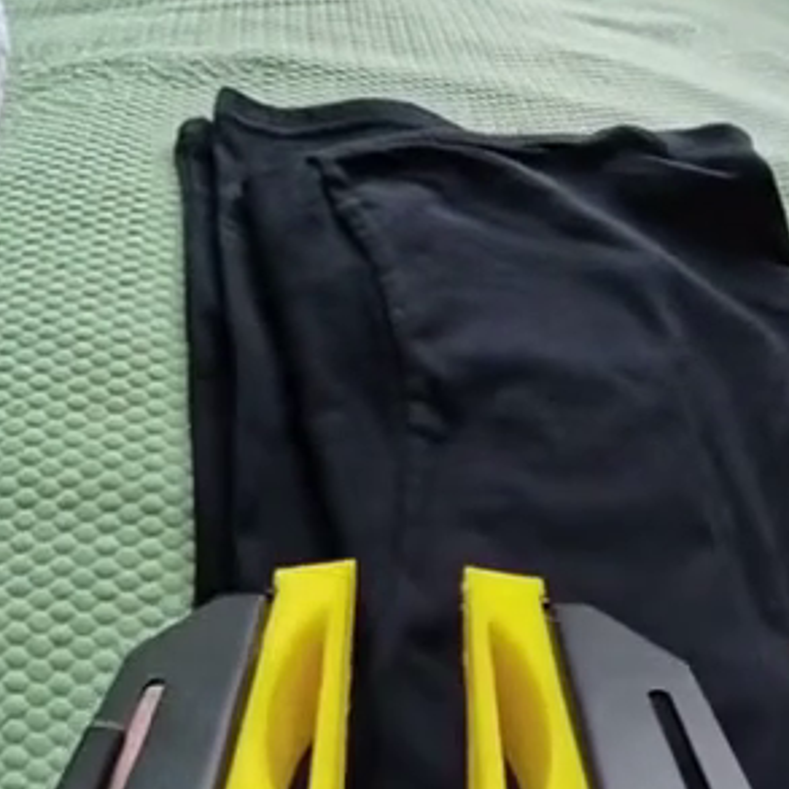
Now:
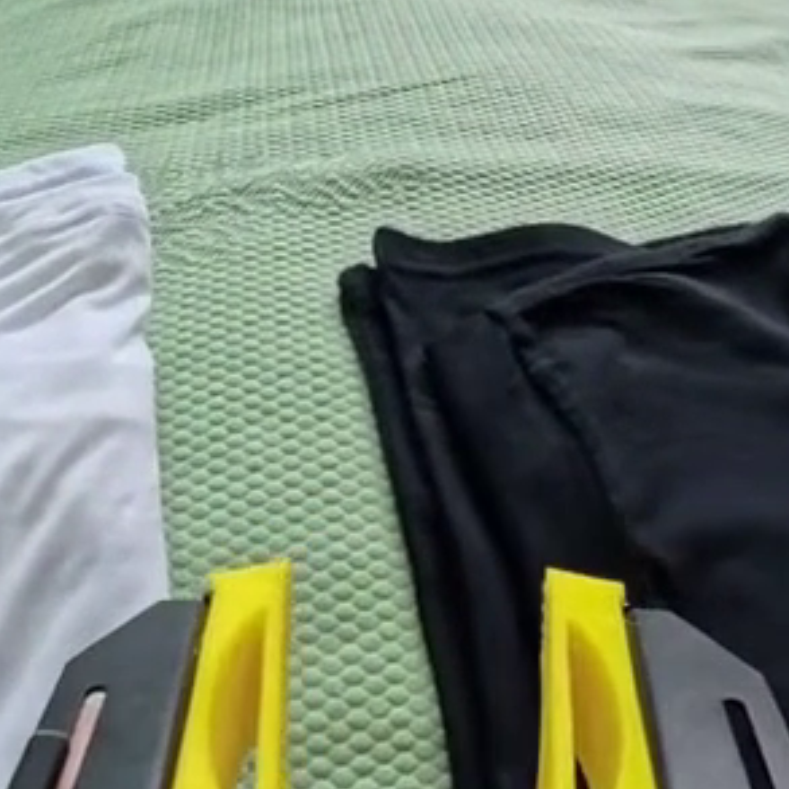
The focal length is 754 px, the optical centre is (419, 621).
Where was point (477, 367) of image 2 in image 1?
[286, 199]
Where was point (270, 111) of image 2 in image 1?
[158, 9]
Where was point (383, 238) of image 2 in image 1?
[226, 96]
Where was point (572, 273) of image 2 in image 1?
[396, 136]
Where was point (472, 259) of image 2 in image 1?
[307, 123]
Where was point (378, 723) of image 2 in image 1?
[129, 485]
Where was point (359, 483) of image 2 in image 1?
[154, 285]
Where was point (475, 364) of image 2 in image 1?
[284, 197]
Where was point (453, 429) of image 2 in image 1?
[252, 247]
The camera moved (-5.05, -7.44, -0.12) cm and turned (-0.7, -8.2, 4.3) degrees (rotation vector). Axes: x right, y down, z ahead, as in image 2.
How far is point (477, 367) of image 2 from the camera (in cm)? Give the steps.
Match in image 1: (286, 199)
Lens distortion: too large to triangulate
Estimated depth ≈ 28.7 cm
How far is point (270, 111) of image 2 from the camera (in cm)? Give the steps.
Match in image 1: (158, 9)
Lens distortion: too large to triangulate
Estimated depth ≈ 38.6 cm
